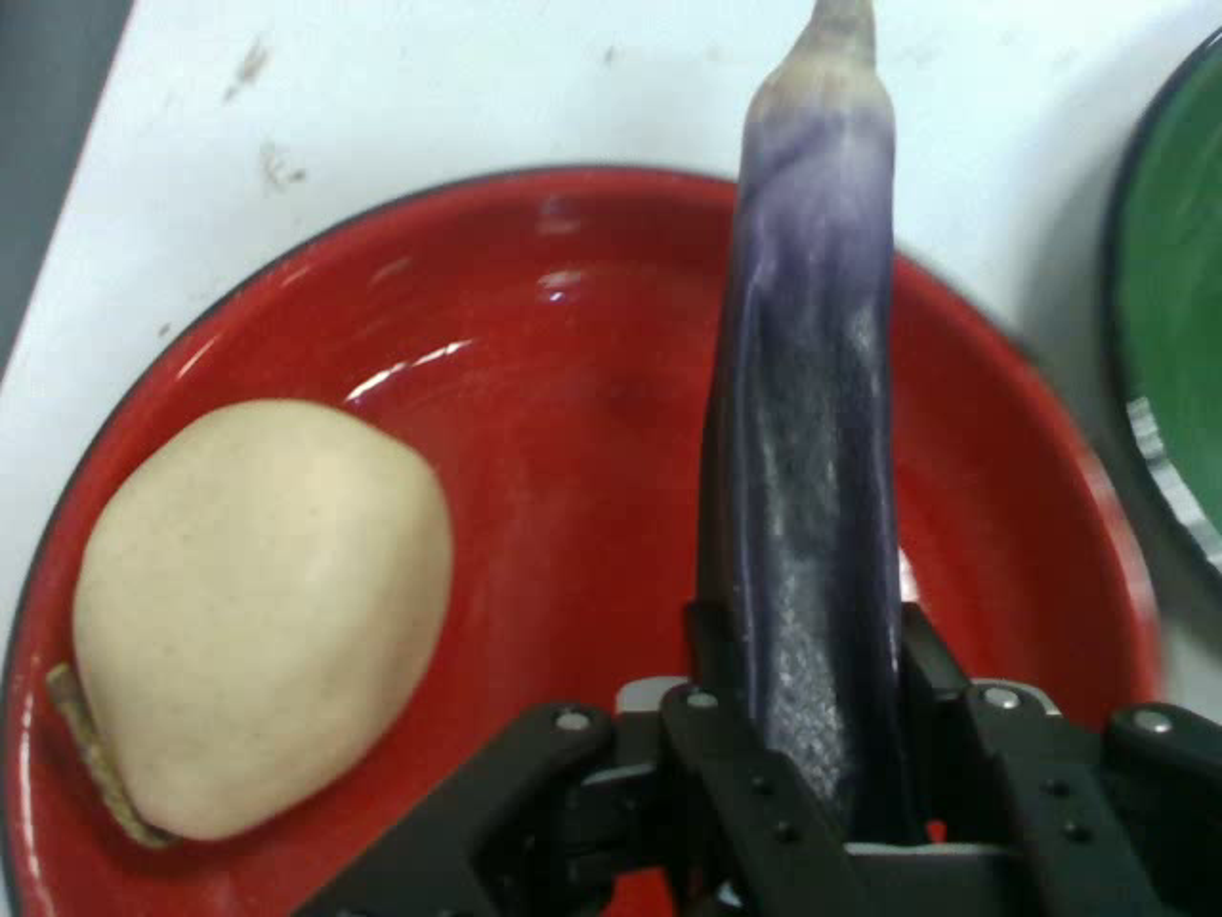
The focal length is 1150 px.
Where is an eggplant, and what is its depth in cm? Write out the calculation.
Location: (799, 562)
Opposite edges: (705, 426), (889, 420)
Span in the image = √((889 − 705)² + (426 − 420)²) = 184 px
Actual span ≈ 2.8 cm
Distance = focal length × actual span / span in the image = 1150 × 2.8 / 184 = 17.5 cm
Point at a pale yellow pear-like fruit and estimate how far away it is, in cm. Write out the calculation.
Location: (264, 581)
Opposite edges: (178, 434), (350, 767)
Span in the image = √((350 − 178)² + (767 − 434)²) = 375 px
Actual span ≈ 8.0 cm
Distance = focal length × actual span / span in the image = 1150 × 8.0 / 375 = 24.5 cm
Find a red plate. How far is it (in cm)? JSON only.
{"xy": [516, 323], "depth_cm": 30.7}
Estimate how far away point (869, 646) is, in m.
0.161
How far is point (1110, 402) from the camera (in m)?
0.297
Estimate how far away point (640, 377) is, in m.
0.305
